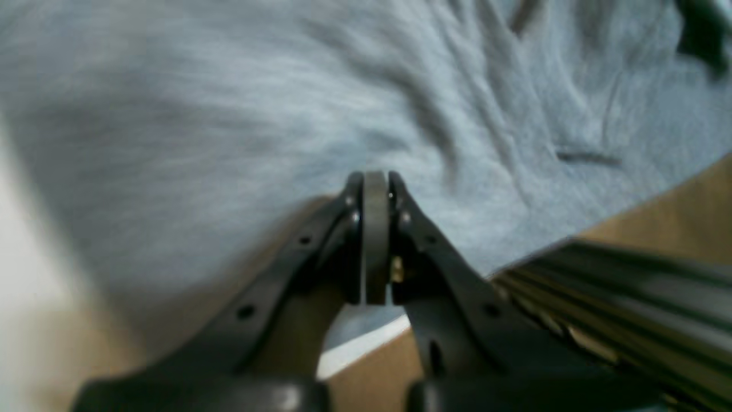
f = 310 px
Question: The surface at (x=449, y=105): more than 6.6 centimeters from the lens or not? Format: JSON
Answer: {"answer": true}

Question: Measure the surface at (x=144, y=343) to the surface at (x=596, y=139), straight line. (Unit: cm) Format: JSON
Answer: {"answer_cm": 26.2}

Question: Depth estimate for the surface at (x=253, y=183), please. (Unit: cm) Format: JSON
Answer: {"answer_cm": 15.1}

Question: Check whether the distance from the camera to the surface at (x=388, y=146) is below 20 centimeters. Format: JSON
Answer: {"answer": true}

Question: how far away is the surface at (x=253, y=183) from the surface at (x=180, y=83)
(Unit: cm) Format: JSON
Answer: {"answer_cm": 5.6}

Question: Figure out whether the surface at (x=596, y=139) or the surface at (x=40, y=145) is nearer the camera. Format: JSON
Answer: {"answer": "surface at (x=40, y=145)"}

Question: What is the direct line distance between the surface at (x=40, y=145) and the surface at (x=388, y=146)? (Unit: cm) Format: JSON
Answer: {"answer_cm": 16.4}

